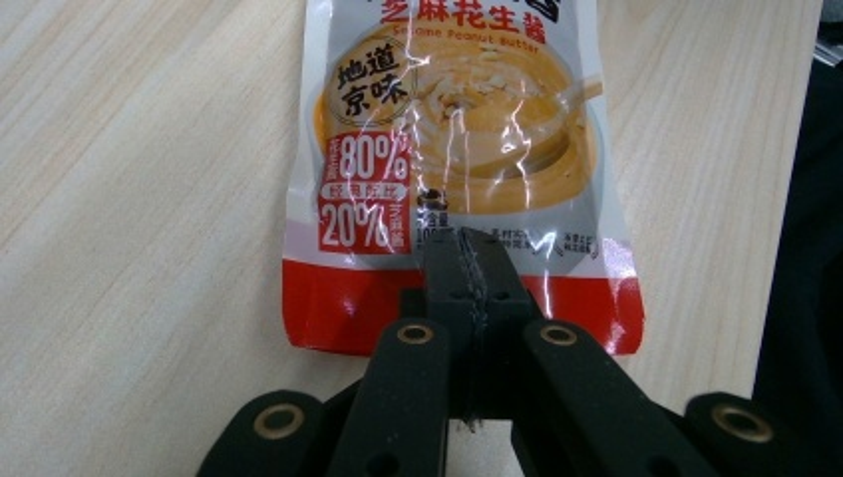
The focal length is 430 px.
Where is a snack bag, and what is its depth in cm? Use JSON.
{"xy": [454, 134], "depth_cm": 10.8}
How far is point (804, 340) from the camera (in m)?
0.181
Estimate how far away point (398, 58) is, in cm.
10.8
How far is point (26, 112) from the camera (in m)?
0.109
